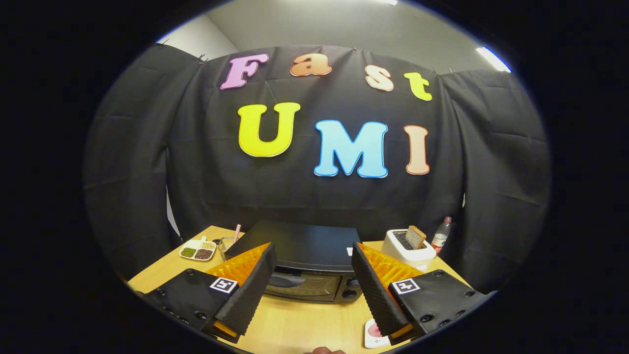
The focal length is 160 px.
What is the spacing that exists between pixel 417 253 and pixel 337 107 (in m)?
0.752

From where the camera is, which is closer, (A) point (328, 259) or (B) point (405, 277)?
(B) point (405, 277)

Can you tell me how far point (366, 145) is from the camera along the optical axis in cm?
70.9

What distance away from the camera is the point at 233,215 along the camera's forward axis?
2.345ft

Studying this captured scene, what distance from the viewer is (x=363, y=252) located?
0.116m

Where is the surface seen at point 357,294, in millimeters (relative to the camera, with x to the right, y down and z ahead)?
(85, 295, 253)

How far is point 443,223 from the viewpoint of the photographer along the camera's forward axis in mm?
502

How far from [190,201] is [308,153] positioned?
0.746 metres

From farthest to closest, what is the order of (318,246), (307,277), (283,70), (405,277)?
(283,70), (318,246), (307,277), (405,277)

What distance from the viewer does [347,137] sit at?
2.306 feet

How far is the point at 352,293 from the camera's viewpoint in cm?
25.2

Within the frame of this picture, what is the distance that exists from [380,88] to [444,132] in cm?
47.6

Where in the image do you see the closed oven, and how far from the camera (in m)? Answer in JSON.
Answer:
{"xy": [304, 265], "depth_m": 0.269}

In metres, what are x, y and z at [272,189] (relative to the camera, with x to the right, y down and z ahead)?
(-0.216, 0.054, 0.712)

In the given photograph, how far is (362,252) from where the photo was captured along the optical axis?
0.116 m

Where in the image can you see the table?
(295, 324)

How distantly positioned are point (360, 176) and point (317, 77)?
2.081 feet

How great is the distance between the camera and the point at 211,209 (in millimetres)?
708

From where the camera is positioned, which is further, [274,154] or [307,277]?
[274,154]
